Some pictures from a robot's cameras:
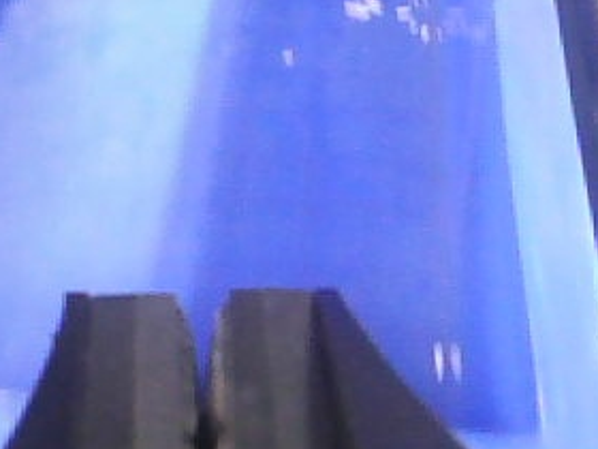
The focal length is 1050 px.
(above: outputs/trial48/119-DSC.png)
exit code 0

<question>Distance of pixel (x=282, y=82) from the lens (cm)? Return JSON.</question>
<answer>{"result_cm": 53.2}</answer>
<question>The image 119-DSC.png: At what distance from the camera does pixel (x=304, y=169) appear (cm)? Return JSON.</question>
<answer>{"result_cm": 49.4}</answer>
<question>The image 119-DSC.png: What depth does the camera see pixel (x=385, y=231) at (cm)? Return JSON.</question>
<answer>{"result_cm": 47.0}</answer>
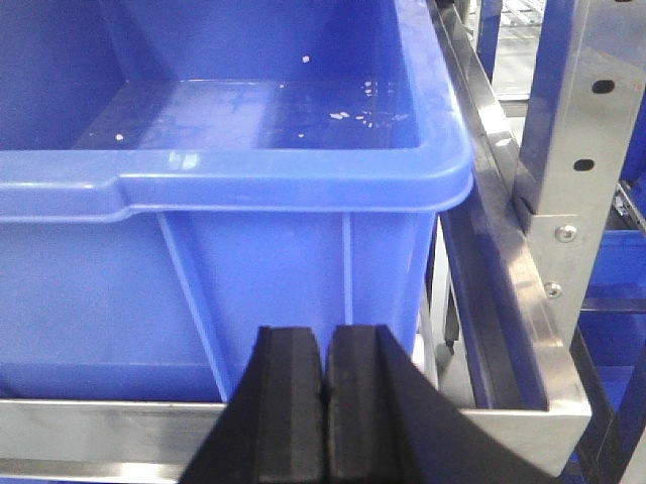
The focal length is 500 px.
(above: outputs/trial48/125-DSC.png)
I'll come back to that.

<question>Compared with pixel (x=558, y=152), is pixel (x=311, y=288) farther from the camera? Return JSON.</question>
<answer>{"result": false}</answer>
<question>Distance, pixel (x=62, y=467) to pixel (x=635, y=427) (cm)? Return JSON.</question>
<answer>{"result_cm": 42.1}</answer>
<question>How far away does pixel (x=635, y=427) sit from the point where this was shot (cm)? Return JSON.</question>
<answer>{"result_cm": 40.5}</answer>
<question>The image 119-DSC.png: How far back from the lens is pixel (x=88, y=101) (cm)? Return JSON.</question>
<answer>{"result_cm": 52.6}</answer>
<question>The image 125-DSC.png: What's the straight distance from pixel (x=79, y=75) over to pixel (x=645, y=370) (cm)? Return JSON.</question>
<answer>{"result_cm": 58.9}</answer>
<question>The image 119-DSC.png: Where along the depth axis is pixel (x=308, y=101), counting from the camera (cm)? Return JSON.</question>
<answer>{"result_cm": 52.3}</answer>
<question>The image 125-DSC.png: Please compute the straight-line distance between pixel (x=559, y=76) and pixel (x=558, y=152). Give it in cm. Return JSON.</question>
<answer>{"result_cm": 4.6}</answer>
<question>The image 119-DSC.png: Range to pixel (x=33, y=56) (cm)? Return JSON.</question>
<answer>{"result_cm": 54.8}</answer>
